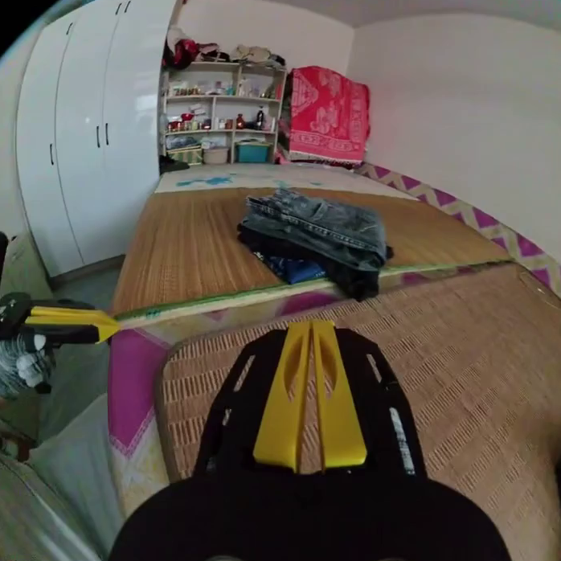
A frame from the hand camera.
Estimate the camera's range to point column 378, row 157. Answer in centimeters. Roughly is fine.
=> Around 281 cm
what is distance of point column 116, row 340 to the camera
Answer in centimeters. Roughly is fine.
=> Around 44 cm
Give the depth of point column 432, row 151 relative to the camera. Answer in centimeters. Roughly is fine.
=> Around 204 cm
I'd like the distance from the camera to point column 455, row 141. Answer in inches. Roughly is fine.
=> Around 68 in
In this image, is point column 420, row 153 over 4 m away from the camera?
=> No
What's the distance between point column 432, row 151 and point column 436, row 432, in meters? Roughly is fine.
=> Around 2.87 m
